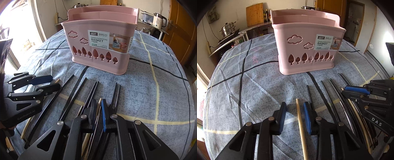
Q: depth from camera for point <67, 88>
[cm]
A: 14.4 cm
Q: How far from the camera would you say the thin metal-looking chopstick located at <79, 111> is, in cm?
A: 11.8 cm
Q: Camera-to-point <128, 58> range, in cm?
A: 18.6 cm
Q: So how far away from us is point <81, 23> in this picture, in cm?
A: 9.7 cm
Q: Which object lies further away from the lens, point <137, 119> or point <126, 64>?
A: Point <126, 64>
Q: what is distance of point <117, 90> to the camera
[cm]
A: 13.7 cm
